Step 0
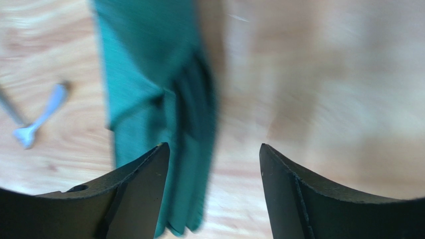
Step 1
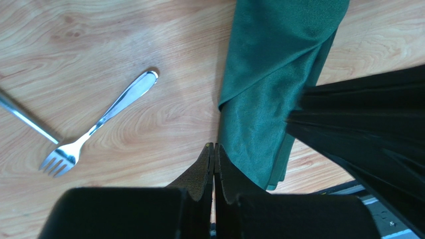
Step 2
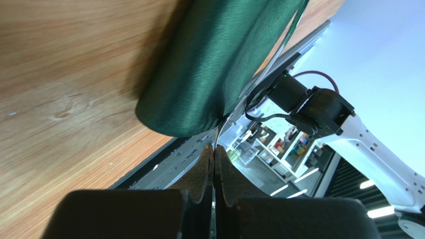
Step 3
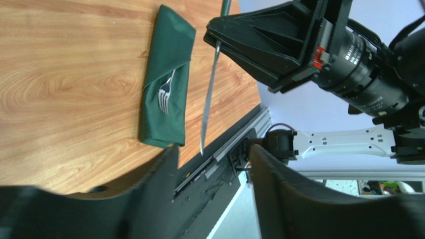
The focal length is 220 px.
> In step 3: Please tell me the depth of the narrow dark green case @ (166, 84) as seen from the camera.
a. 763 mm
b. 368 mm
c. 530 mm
b
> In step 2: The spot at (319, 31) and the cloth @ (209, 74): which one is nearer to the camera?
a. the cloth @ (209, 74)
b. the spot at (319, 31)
a
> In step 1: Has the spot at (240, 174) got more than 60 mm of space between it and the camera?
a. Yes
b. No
a
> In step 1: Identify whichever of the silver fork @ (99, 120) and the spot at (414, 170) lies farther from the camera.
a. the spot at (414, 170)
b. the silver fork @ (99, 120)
b
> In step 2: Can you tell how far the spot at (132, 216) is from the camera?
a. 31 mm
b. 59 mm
a
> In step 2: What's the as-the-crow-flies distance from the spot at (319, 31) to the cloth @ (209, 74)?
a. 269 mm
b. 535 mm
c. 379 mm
b
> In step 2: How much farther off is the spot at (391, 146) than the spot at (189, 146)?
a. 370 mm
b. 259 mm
a
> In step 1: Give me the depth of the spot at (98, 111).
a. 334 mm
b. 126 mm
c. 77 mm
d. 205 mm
d
